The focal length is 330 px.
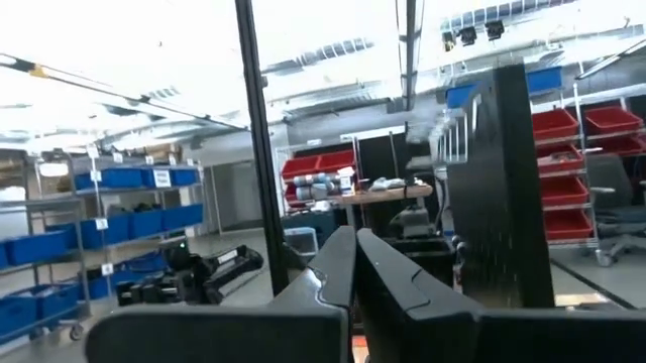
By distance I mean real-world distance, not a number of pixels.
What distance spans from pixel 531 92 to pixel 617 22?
83.02 inches

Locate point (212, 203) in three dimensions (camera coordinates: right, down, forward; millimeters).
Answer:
(-1693, 304, 4913)

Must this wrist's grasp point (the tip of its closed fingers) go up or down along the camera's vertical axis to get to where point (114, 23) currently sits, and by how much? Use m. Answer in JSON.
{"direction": "up", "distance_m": 1.533}

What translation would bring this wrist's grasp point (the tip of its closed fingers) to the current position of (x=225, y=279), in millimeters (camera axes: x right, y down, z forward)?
(-305, 270, 858)

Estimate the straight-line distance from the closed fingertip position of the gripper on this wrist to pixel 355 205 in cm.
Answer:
257.0

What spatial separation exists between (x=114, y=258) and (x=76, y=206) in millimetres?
682

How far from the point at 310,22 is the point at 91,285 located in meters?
3.539

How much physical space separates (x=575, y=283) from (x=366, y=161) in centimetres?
266.3

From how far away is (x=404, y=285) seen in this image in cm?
6.6

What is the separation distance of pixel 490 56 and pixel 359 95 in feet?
6.029

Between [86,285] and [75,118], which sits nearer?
[86,285]

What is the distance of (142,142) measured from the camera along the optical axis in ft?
15.641

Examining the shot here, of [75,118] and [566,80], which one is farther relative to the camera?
[75,118]

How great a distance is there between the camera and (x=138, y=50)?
3471 millimetres

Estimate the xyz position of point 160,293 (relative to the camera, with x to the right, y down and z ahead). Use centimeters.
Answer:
(-39.3, 26.7, 77.7)

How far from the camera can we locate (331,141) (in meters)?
4.878

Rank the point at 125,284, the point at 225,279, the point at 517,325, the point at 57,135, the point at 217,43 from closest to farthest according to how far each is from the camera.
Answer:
1. the point at 517,325
2. the point at 125,284
3. the point at 225,279
4. the point at 217,43
5. the point at 57,135

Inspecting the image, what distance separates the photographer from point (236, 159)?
5.065m

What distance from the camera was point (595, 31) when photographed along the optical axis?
13.398 ft

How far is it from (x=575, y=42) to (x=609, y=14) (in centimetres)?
40.4

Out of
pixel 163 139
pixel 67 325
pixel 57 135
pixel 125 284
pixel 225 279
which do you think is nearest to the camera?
pixel 125 284

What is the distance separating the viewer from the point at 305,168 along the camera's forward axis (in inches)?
176.07

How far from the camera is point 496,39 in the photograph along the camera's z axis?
13.527 ft

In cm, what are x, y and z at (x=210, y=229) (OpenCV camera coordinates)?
(-170.0, 69.1, 484.4)

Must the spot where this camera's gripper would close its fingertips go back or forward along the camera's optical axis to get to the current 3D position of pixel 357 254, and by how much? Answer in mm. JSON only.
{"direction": "back", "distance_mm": 22}

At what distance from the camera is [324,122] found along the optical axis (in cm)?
522.0

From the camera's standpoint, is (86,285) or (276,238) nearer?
(276,238)
